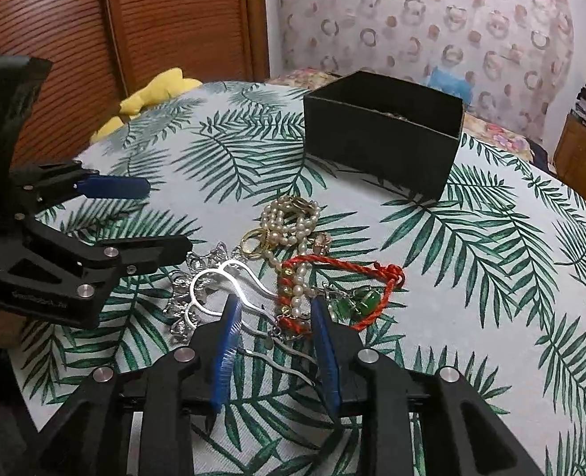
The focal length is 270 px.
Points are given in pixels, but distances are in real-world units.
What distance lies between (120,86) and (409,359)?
1.09m

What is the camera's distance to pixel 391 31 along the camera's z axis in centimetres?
145.3

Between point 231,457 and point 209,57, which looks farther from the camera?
point 209,57

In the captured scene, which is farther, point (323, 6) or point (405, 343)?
point (323, 6)

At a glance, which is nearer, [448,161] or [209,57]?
[448,161]

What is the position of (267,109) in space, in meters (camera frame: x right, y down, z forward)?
(-0.031, -0.165, 0.324)

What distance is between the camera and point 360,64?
5.733 feet

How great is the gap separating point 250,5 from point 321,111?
1364mm

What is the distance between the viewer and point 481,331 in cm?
12.3

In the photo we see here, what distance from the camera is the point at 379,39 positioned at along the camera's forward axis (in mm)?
1537

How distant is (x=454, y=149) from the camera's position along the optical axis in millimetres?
158

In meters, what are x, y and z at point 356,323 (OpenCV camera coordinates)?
(0.033, 0.044, 0.134)

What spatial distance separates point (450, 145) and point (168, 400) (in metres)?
0.20

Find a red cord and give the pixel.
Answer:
(340, 265)

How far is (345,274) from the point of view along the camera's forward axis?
0.511 feet

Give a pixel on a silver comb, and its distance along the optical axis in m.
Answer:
[211, 292], 0.149 m

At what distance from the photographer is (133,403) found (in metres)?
0.06

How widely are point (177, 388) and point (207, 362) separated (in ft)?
0.05

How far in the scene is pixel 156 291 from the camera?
149 mm
